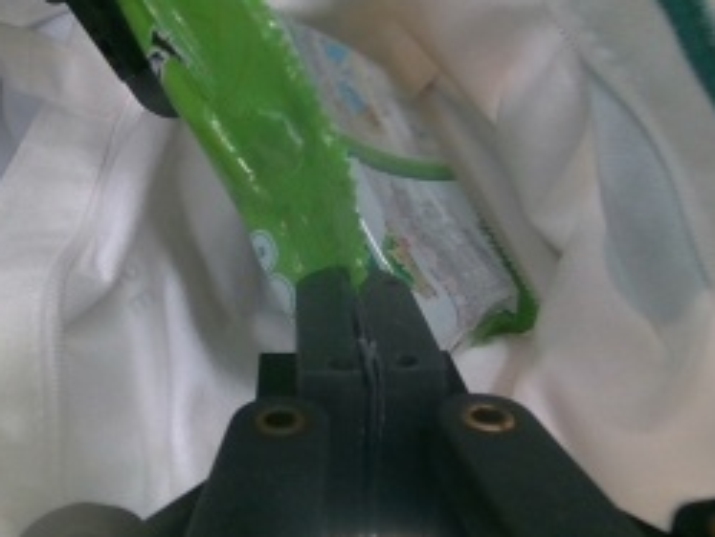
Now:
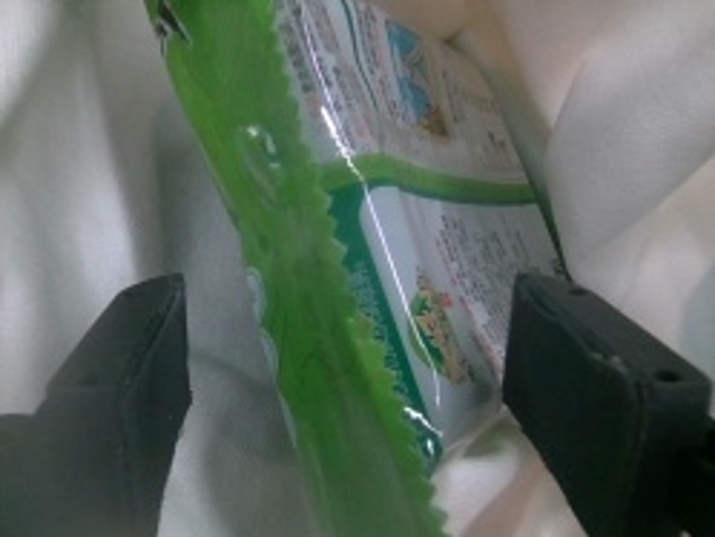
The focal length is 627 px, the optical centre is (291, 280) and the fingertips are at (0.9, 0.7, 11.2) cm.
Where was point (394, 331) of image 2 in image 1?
[375, 263]
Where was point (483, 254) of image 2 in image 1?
[425, 214]
